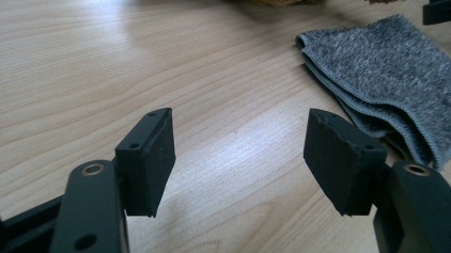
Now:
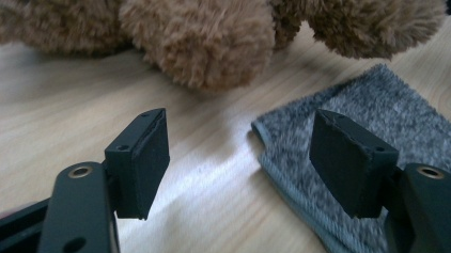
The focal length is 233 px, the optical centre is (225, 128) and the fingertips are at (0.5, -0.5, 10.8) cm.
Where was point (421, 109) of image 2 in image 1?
[427, 46]
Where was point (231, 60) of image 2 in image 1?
out of view
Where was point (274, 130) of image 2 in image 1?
[312, 39]
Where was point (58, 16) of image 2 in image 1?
out of view
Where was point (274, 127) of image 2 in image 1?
[313, 38]
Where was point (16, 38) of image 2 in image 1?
out of view
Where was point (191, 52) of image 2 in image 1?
out of view
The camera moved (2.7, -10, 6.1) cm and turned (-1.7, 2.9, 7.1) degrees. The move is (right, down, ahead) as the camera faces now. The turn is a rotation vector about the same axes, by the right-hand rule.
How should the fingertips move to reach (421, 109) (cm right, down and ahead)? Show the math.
Same point in image 1: (427, 46)
Lens distortion: small
With the camera's turn undone = (427, 46) rotated by (1.7, -2.9, -7.1) degrees = (398, 19)
Shift in y = 19 - 109 = -90 px
Pixels from centre = 19 - 128 = -109 px
Depth = (focal length × move down - pixels from centre × move ahead) / shift = (233 × (-10) - (-109) × 6.1) / (-90) = (-2330 - (-664.9)) / (-90) = -1665.1 / (-90) = 18.5 cm
Right of the camera ≈ 15.8 cm
Down from the camera ≈ -1.5 cm
Offset = (right, down, depth) - fingertips = (15.8, -1.5, 18.5) - (0.5, -0.5, 10.8) = (15.3, -1.0, 7.7) cm
Between the fingers? no
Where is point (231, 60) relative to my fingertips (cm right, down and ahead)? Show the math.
Same point in image 1: out of view, so can't triangulate
Depth ≈ 13.6 cm
Right of the camera = (x - centre x) × depth / focal length = (231 - 225) × 13.6 / 233 = 0.4 cm
Down from the camera = (y - centre y) × depth / focal length = (60 - 128) × 13.6 / 233 = -4.0 cm
Offset = (right, down, depth) - fingertips = (0.4, -4.0, 13.6) - (0.5, -0.5, 10.8) = (-0.1, -3.5, 2.8) cm
Between the fingers? no
